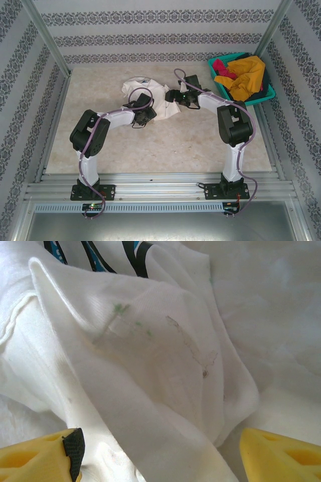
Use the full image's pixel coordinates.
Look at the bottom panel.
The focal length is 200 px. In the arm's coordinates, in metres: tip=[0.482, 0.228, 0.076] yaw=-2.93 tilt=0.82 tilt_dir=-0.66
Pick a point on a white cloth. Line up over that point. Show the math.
White cloth: pixel (150, 356)
Where the gripper would land: (162, 438)
Gap right in the picture ≈ 0.004 m
Gap up in the picture ≈ 0.037 m
Picture right, in the arm's axes = (cos(yaw), sin(yaw)) = (cos(-2.93), sin(-2.93)) = (-0.978, -0.210)
Picture up, in the arm's axes = (-sin(yaw), cos(yaw)) = (0.210, -0.978)
Move = gap right × picture right + gap up × picture up = 0.004 × (-0.978, -0.210) + 0.037 × (0.210, -0.978) = (0.004, -0.037) m
New position = tip + move = (0.482, 0.228) + (0.004, -0.037) = (0.486, 0.191) m
Distance to move = √(0.004² + (-0.037)²) = 0.037 m
Lined up to begin with (within 0.02 m)? 0.037 ≥ 0.02, so no
